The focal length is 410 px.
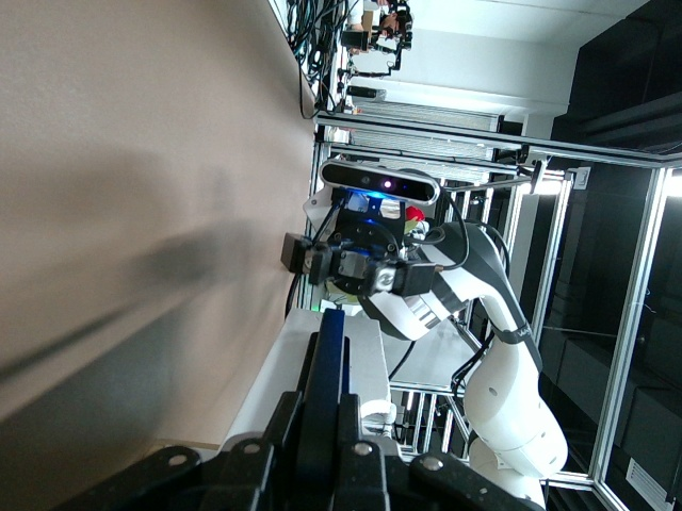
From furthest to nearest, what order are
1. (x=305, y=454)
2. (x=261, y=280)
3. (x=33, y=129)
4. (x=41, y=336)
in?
(x=261, y=280) > (x=41, y=336) > (x=33, y=129) > (x=305, y=454)

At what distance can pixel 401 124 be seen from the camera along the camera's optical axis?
4.417ft

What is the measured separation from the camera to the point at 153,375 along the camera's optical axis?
0.395 meters

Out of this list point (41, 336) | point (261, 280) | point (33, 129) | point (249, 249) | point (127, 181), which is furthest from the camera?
point (261, 280)

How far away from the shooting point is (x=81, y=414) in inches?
11.30

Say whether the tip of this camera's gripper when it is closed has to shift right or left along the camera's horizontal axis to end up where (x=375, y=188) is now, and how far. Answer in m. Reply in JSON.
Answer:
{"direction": "right", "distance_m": 0.039}

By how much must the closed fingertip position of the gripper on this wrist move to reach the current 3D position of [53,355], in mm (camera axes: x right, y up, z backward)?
(-169, 4, -88)

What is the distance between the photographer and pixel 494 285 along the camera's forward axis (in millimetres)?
566

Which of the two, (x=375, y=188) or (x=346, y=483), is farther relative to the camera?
(x=375, y=188)

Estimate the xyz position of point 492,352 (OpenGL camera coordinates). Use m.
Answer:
(0.239, -0.150, -0.664)

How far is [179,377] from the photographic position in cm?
46.1

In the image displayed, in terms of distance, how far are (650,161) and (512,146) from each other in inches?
18.71

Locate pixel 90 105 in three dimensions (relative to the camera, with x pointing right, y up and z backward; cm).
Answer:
(-16.0, 9.7, -25.8)

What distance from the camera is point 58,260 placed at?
0.806 feet

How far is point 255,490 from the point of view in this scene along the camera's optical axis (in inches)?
3.62

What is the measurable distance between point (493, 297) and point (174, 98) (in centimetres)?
46.6

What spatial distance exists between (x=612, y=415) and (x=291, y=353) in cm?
162.4

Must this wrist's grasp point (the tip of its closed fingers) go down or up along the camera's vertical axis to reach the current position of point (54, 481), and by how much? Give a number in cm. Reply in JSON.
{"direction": "down", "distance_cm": 8.3}

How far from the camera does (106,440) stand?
1.058 feet

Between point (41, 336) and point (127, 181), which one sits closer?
point (41, 336)

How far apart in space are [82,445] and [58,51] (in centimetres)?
25.8

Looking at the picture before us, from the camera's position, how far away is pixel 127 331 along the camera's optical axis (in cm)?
33.6

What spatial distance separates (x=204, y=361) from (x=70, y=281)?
303 millimetres

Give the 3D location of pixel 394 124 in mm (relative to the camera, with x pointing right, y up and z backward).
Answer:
(165, 445, -1346)

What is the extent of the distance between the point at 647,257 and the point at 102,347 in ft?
5.436

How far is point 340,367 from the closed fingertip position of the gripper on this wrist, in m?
0.024
